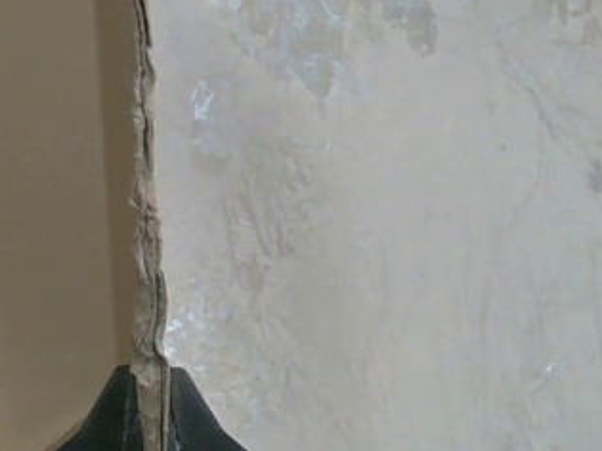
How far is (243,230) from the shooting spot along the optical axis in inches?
19.28

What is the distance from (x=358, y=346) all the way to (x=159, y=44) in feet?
0.710

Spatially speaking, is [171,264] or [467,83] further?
[467,83]

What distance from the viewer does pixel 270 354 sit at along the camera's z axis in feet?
1.605

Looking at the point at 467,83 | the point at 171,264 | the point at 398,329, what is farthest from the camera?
the point at 467,83

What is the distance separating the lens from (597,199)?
1.992 feet

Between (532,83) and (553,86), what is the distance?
17 millimetres

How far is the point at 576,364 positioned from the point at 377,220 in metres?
0.171

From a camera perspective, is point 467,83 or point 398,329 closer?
point 398,329

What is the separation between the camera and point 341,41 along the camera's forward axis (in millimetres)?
532

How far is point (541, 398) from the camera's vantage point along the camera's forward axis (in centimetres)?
56.9

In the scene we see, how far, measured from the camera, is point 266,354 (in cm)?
48.8

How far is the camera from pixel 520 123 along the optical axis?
1.922 feet

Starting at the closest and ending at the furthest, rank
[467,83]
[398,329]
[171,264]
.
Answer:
[171,264], [398,329], [467,83]

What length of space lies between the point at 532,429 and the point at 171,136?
29.8cm

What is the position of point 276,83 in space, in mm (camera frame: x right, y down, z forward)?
(-17, -87, 509)

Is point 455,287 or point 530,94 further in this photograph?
point 530,94

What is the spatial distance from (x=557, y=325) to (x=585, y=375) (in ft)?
0.127

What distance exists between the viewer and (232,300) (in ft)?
1.581

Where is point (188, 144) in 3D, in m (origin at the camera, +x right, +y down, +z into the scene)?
(-0.067, -0.048, 0.481)

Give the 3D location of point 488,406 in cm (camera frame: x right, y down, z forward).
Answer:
(11.4, 11.3, 55.0)

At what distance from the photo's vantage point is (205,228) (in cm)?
47.9

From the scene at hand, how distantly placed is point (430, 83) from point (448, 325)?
0.513 feet
